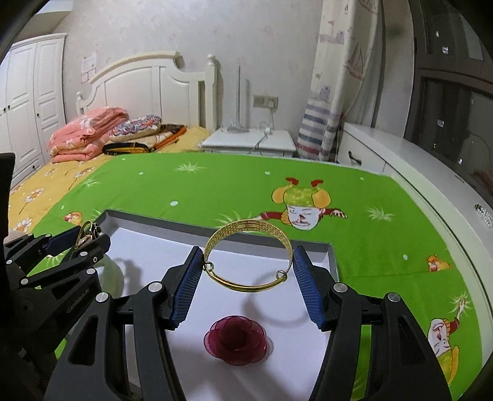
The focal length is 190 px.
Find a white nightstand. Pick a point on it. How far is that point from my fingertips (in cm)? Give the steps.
Where the fingertips would meet: pixel (249, 256), depth ≈ 12.9 cm
White nightstand: pixel (279, 144), depth ≈ 102.4 cm
Forward = object depth − fingertip depth = 102.4 − 12.9 = 89.5 cm
Right of the fingertips ≈ 18.0 cm
Down from the fingertips ≈ -37.0 cm
Straight-line distance = √(forward² + right² + down²) = √(89.5² + 18.0² + (-37.0)²) = 98.5 cm
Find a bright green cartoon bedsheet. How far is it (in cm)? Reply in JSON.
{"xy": [387, 247], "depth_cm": 21.0}
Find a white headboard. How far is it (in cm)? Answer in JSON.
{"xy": [144, 84], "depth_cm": 111.6}
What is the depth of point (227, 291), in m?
0.17
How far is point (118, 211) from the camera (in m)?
0.21
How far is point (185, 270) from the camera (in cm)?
8.3
